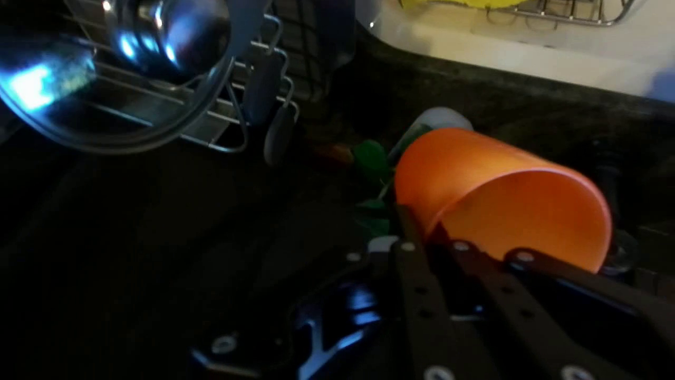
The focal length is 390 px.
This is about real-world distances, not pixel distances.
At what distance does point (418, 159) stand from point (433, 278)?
91 mm

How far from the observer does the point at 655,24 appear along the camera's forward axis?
0.340 metres

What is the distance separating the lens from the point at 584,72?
1.103ft

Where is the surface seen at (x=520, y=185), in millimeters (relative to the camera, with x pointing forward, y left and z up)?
(190, -88, 3)

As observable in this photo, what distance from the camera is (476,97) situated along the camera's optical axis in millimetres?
370

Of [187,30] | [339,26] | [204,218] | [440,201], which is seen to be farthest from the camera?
[204,218]

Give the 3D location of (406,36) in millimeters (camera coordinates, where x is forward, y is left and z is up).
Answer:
(373, -64, 150)

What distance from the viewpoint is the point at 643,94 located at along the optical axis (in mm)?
324

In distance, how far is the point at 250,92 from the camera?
280 mm

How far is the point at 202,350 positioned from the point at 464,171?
11.1 cm

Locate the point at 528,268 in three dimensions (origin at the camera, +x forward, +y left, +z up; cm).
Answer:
(11.5, -5.6, -2.3)

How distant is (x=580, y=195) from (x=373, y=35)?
273 millimetres

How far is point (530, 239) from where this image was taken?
18.6cm

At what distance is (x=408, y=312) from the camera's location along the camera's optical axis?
3.50 inches

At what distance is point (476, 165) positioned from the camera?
0.149m

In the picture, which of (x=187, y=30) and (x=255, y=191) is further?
(x=255, y=191)

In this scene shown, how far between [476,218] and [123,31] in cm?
19.7

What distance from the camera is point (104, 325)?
35.8cm

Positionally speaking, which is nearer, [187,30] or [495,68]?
[187,30]

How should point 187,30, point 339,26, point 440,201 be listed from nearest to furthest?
1. point 440,201
2. point 187,30
3. point 339,26

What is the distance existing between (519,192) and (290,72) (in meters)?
0.275
